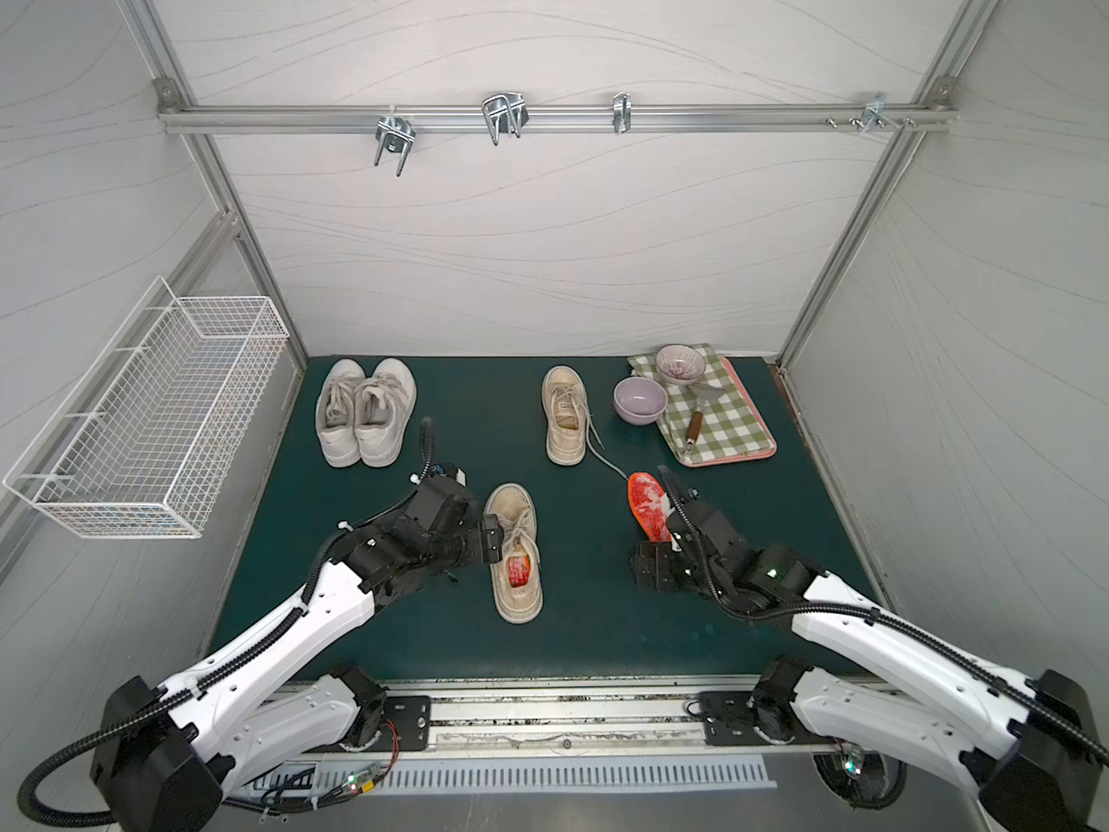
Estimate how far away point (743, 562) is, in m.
0.608
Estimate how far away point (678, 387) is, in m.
1.182
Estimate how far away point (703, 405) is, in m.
1.121
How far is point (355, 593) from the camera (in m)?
0.508
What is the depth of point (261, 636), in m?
0.464
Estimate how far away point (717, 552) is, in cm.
59.7
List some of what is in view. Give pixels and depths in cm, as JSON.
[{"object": "beige sneaker with red insole", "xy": [563, 388], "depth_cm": 107.9}, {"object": "white sneaker", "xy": [385, 402], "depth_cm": 103.7}, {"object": "wooden handled metal spatula", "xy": [704, 395], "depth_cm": 113.6}, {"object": "green white checkered cloth", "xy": [719, 430], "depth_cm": 109.9}, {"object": "lilac ceramic bowl", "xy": [638, 400], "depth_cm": 112.5}, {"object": "white sneaker", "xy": [335, 415], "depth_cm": 104.0}]
